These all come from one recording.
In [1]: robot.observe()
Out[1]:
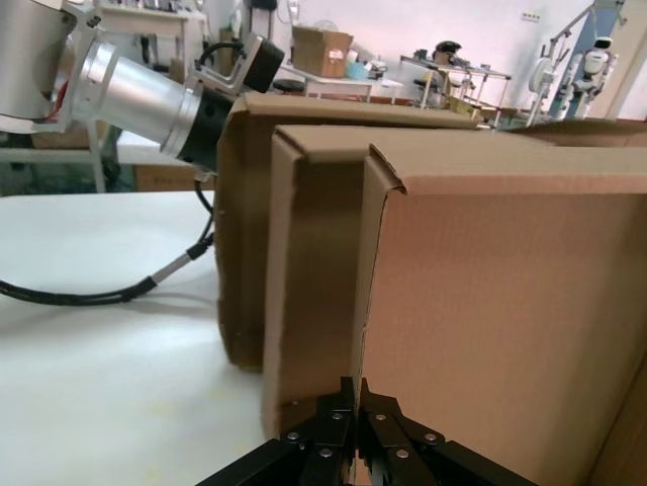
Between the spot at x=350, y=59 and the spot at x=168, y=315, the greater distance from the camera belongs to the spot at x=350, y=59.
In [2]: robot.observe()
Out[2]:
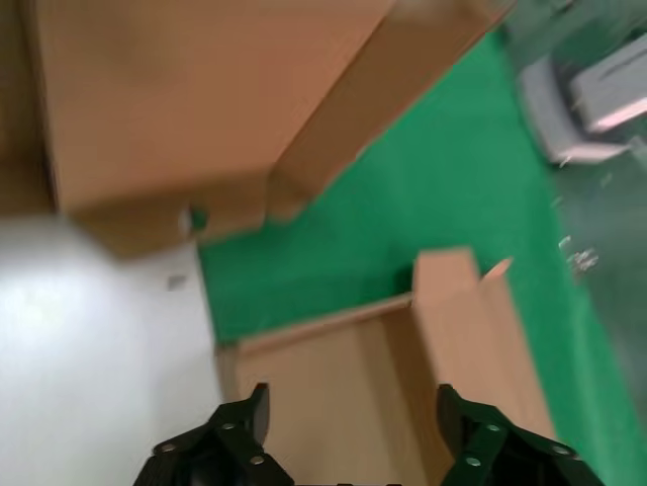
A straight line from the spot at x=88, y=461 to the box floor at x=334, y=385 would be 20 cm long.
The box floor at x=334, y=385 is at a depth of 36 cm.
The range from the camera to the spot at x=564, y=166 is 233 cm.
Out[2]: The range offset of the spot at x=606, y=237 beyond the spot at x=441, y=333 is 200 cm.
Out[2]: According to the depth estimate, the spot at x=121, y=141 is 23 cm from the camera.
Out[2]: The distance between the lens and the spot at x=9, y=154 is 27 cm.
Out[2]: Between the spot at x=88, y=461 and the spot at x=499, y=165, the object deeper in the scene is the spot at x=499, y=165.
